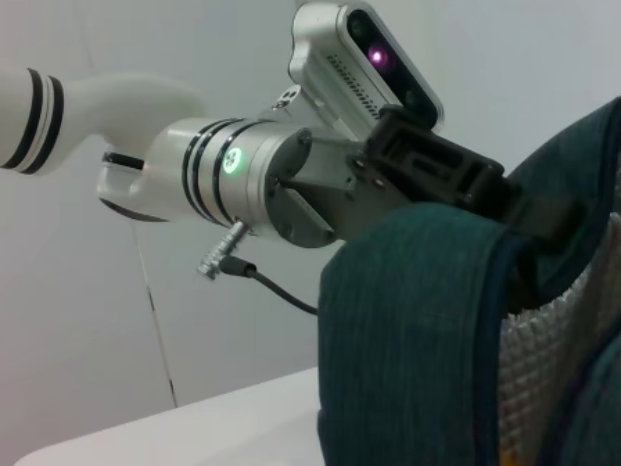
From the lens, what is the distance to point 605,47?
0.71 metres

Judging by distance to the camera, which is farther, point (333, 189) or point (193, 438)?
point (193, 438)

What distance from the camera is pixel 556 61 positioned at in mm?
775

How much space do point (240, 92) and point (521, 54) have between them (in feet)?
2.19

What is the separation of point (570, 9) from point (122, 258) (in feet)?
3.03

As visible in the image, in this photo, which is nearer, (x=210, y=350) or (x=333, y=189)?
(x=333, y=189)

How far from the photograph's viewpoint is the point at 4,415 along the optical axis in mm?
1453

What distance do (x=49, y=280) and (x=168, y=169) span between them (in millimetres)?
1061

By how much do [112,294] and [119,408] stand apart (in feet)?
0.65

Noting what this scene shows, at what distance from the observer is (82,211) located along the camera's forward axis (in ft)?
4.66

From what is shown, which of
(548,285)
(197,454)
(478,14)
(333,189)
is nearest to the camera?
(548,285)

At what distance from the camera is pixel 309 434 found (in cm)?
63.1

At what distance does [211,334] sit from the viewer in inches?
58.03

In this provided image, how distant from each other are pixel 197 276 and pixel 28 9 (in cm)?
51.1

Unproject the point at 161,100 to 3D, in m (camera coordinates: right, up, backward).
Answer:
(-0.084, 0.075, -0.477)

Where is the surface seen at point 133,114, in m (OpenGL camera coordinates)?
(-0.098, 0.066, -0.470)

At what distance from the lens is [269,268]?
147.3cm

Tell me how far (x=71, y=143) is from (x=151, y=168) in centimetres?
4.8

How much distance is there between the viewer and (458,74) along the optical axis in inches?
37.31

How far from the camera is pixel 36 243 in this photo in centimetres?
141.9

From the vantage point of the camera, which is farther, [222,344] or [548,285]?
[222,344]

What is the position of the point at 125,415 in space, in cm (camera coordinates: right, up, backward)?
(-31.8, -31.3, -147.4)

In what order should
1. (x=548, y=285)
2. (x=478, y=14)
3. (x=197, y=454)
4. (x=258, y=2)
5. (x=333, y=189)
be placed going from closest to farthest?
1. (x=548, y=285)
2. (x=333, y=189)
3. (x=197, y=454)
4. (x=478, y=14)
5. (x=258, y=2)
